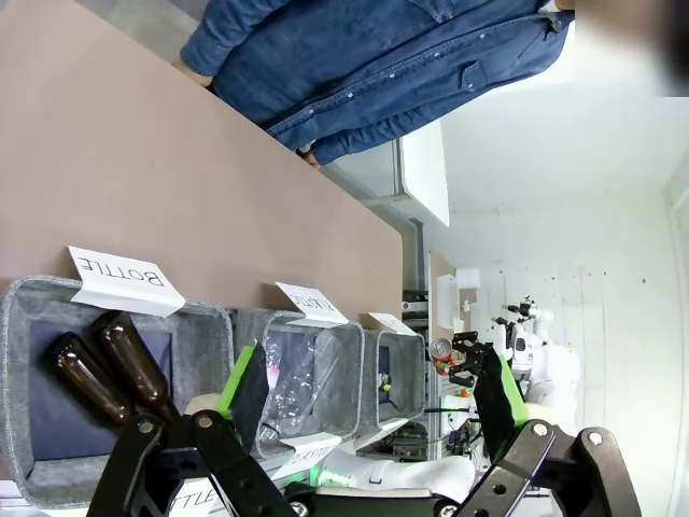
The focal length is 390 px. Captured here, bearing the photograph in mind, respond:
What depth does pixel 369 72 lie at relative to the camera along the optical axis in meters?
0.614

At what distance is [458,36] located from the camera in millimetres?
532

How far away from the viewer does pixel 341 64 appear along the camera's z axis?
611 millimetres

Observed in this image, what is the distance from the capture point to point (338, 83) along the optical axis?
0.659 metres

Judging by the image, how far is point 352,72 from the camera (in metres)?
0.632

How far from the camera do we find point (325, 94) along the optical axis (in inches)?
26.70

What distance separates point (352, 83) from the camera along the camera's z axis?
638 mm

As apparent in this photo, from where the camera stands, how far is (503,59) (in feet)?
1.851

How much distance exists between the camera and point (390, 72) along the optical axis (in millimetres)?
609
